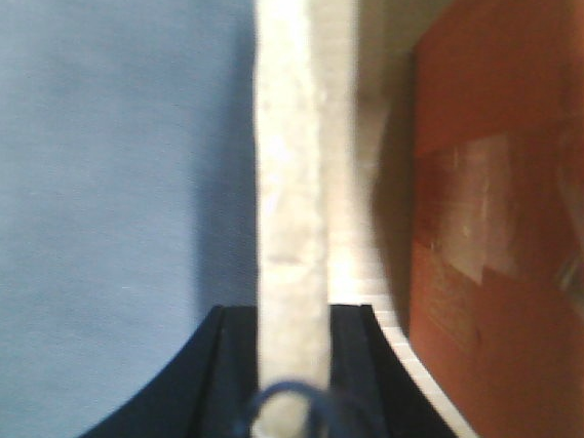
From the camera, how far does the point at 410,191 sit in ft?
0.753

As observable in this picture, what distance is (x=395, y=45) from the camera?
238 mm

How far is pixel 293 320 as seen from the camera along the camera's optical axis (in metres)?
0.083

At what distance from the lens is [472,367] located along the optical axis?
0.534 feet

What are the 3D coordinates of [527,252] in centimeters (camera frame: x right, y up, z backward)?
(5.6, -0.8, -12.4)

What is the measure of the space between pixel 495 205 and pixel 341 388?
0.073 m

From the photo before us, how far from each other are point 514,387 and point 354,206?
119mm

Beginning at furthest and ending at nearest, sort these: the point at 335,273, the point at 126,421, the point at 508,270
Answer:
the point at 335,273 → the point at 508,270 → the point at 126,421

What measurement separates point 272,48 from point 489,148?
0.252ft

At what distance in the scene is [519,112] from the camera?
0.120m

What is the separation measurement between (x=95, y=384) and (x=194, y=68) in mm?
171

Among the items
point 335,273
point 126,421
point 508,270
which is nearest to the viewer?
point 126,421

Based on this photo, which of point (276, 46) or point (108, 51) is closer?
point (276, 46)

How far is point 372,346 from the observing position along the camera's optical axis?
0.093 m

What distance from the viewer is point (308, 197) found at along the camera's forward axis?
0.081m

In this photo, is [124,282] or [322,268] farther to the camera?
[124,282]

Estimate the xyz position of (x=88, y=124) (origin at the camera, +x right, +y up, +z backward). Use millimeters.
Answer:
(-105, 49, -261)

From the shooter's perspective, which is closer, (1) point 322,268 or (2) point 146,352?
(1) point 322,268

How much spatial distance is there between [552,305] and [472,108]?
5.6cm

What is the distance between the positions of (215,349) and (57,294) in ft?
0.669

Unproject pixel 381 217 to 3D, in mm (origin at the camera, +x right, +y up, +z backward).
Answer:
(42, 1, -240)

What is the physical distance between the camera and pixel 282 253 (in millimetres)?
82

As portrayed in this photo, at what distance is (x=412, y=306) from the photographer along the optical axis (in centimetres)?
22.2
